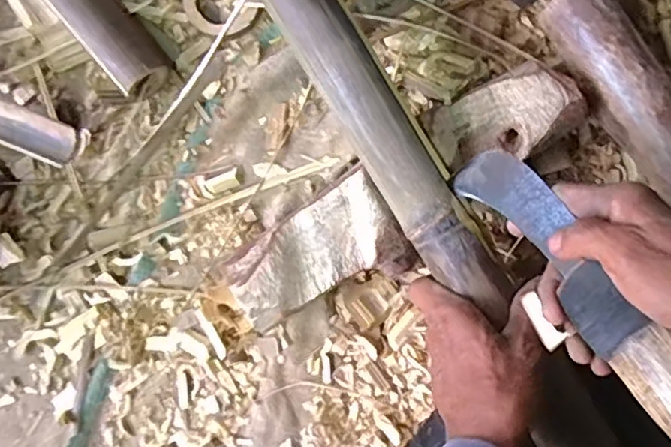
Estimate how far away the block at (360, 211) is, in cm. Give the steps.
Edges: (245, 317), (569, 78)
Real span ≈ 34.1 cm
Span in pixels = sqrt((569 - 245)^2 + (317 - 78)^2) = 403 px
Focal length ≈ 590 px
Distance = focal length * real span / span in pixels = 590 * 34.1 / 403 = 49.9 cm
